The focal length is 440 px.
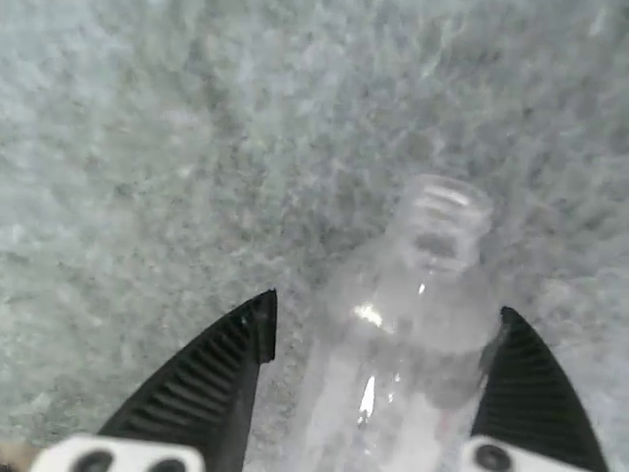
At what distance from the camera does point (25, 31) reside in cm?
10.8

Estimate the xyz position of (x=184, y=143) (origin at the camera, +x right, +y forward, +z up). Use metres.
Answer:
(-0.036, 0.116, 0.025)

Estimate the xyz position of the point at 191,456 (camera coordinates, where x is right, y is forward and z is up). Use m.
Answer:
(-0.022, 0.075, -0.037)

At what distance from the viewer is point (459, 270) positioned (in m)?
0.115

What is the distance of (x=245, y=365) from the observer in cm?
10.5

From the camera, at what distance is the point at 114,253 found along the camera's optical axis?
13.4cm

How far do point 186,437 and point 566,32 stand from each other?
0.376ft

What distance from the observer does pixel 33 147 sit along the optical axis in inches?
4.79

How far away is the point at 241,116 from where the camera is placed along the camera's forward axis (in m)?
0.112

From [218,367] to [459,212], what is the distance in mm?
70

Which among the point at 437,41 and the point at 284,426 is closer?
the point at 437,41

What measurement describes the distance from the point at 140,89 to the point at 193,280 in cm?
5.6

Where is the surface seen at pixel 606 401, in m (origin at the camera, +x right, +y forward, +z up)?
(0.091, 0.142, -0.053)

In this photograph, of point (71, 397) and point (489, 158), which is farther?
point (71, 397)

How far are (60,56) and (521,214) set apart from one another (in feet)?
0.405

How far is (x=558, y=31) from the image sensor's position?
0.097 meters

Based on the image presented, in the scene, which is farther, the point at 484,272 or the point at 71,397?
the point at 71,397

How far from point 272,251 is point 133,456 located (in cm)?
6.6

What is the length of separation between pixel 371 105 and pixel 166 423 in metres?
0.082

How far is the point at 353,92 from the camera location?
107mm

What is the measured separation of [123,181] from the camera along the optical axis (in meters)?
0.123
